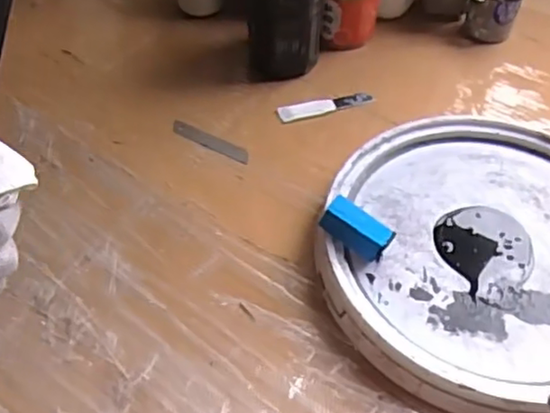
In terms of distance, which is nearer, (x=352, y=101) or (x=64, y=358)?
(x=64, y=358)

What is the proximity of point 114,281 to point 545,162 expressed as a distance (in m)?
0.43

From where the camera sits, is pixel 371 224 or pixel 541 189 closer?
pixel 371 224

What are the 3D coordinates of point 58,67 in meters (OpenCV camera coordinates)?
(-0.266, -0.171, 0.744)

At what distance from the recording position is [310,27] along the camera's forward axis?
2.270 ft

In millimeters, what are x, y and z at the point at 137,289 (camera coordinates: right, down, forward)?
(-122, 74, 546)

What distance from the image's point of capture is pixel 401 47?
78.8 centimetres

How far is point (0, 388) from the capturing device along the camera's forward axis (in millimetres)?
484

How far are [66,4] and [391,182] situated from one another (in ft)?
1.70

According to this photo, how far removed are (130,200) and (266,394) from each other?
0.24 metres

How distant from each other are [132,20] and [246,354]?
0.51 m

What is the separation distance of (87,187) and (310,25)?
30.2cm

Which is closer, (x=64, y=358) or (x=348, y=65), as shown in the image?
(x=64, y=358)

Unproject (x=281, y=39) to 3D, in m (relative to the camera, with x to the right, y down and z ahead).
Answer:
(0.007, -0.187, 0.694)

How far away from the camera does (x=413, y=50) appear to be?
2.583 ft

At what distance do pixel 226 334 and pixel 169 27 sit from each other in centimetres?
45.5

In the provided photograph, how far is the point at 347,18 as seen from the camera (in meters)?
0.74

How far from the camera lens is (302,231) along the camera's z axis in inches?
23.30

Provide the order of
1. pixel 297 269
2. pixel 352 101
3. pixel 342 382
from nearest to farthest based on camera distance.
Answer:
pixel 342 382 < pixel 297 269 < pixel 352 101

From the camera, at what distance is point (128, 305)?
53.7cm

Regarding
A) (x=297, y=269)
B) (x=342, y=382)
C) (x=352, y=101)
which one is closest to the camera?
(x=342, y=382)

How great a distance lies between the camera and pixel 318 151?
2.167 feet

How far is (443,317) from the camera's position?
51.8 centimetres
